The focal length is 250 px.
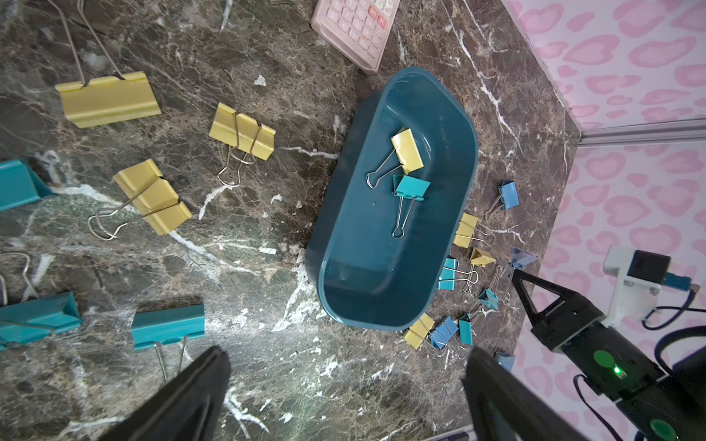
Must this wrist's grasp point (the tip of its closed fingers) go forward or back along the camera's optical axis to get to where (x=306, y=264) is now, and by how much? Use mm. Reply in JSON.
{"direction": "forward", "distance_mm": 167}

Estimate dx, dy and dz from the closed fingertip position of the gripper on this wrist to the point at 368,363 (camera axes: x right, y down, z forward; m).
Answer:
(0.035, 0.144, 0.262)

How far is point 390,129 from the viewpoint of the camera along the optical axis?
30.6cm

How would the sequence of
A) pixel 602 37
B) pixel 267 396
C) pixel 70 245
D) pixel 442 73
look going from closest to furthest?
1. pixel 70 245
2. pixel 267 396
3. pixel 442 73
4. pixel 602 37

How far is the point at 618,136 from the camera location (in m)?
0.605

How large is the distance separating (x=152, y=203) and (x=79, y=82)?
0.275 ft

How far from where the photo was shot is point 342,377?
33.5cm

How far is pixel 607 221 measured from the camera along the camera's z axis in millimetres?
611

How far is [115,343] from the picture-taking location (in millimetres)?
201

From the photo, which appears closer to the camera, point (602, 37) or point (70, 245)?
point (70, 245)

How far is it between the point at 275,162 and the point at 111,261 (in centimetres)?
15.0

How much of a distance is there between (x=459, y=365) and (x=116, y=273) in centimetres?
55.5

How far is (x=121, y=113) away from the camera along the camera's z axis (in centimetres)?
17.3

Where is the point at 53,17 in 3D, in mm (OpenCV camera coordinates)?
(-188, -123, 159)

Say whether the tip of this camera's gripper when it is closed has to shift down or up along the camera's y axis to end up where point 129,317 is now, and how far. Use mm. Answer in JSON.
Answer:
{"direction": "down", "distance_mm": 25}

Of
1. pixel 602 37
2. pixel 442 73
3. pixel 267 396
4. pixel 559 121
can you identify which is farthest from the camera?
pixel 559 121

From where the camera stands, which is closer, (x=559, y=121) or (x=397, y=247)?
(x=397, y=247)

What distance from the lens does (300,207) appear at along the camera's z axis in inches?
10.44

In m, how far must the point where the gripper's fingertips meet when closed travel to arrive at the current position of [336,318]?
0.140

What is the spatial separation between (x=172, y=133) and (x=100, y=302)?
5.35 inches

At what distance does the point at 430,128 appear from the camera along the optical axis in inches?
12.47

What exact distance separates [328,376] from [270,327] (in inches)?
4.50

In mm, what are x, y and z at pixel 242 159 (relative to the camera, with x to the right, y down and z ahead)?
(-94, -52, 226)

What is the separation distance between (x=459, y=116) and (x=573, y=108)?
540mm

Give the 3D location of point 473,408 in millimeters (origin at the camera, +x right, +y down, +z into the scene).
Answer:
(48, 66, 92)

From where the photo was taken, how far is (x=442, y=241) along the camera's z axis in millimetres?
307
